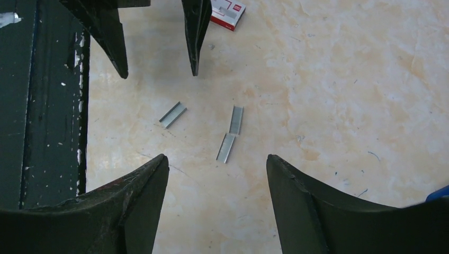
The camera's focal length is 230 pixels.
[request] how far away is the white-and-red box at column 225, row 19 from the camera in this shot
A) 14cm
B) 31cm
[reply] B
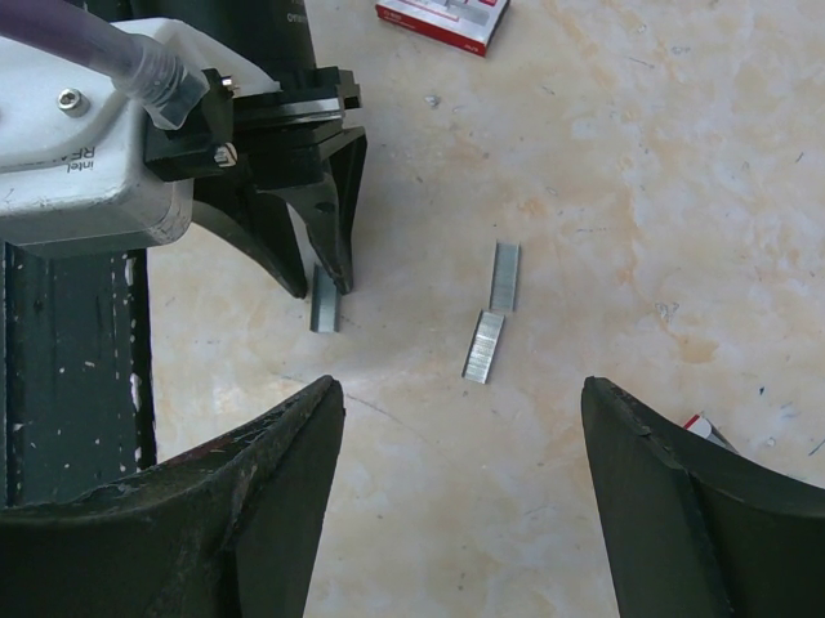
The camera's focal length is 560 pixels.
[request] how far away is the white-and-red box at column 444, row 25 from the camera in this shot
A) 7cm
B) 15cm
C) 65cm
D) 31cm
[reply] D
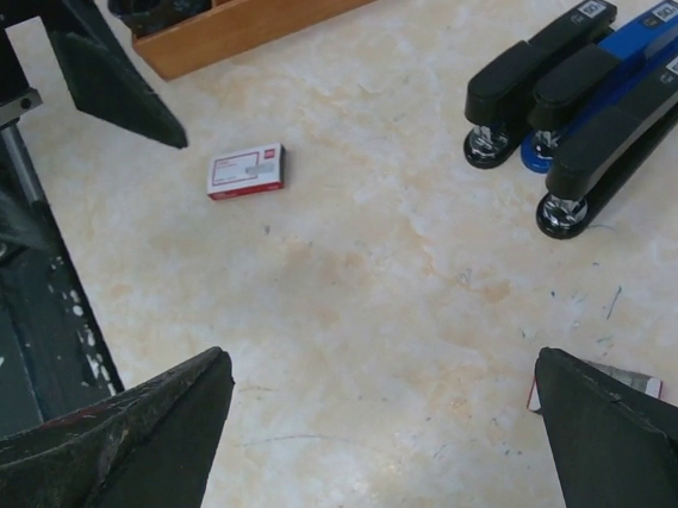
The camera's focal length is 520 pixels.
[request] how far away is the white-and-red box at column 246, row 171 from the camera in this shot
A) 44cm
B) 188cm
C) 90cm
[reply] A
